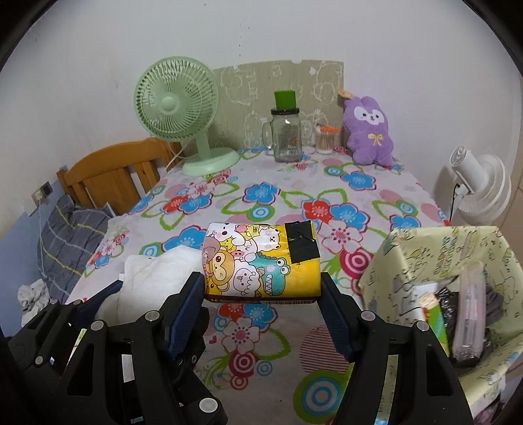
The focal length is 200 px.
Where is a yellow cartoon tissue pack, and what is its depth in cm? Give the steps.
Pixel: (251, 263)
Edges: (202, 264), (319, 261)
Span in the image = √((319 - 202)² + (264 - 261)²) = 117 px
True span ≈ 7.0 cm
Depth = focal length · true span / span in the image = 200 · 7.0 / 117 = 12.0 cm
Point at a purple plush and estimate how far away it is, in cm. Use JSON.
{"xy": [365, 121], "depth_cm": 42.2}
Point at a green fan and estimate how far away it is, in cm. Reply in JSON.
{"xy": [177, 95], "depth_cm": 33.4}
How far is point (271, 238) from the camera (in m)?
0.124
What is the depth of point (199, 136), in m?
0.497
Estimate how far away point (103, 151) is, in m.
0.637
